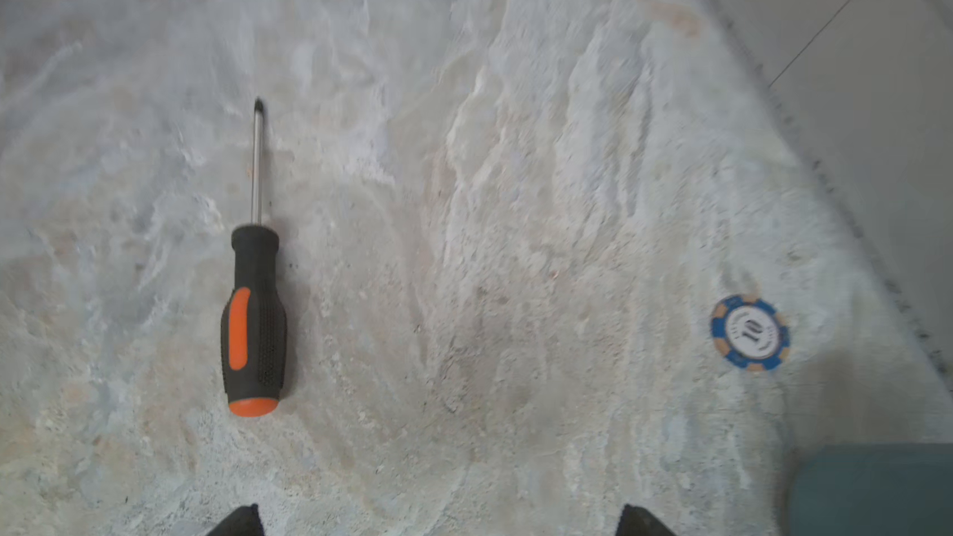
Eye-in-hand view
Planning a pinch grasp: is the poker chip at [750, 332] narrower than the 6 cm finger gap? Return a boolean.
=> True
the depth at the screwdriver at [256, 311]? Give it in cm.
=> 19 cm
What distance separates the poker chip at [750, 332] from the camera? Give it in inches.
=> 8 in
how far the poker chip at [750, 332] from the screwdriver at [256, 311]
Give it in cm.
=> 26 cm
